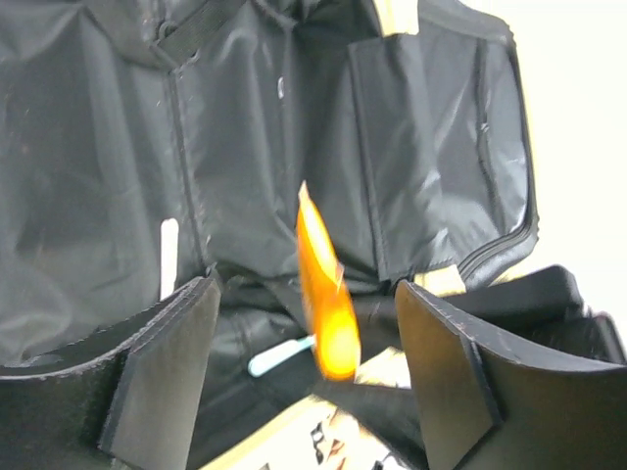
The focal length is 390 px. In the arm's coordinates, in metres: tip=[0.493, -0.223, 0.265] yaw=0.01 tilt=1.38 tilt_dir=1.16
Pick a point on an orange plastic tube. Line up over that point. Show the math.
Orange plastic tube: at (327, 303)
Spot straight below the gripper: (305, 284)
Gap right in the picture ≈ 0.011 m
Gap up in the picture ≈ -0.006 m
Picture right, in the arm's axes = (cos(yaw), sin(yaw)) = (cos(0.01), sin(0.01)) = (1.000, 0.010)
Picture up, in the arm's axes = (-sin(yaw), cos(yaw)) = (-0.010, 1.000)
Move = gap right × picture right + gap up × picture up = 0.011 × (1.000, 0.010) + (-0.006) × (-0.010, 1.000) = (0.011, -0.006) m
Target = tip + move = (0.493, -0.223) + (0.011, -0.006) = (0.504, -0.229) m
Distance to move = √(0.011² + (-0.006)²) = 0.013 m
Lined up before moving (within 0.02 m)? 0.013 < 0.02, so yes
